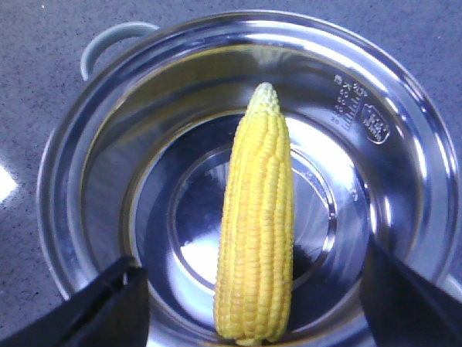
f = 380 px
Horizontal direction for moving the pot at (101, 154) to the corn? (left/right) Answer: right
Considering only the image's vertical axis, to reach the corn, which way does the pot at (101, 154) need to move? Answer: down
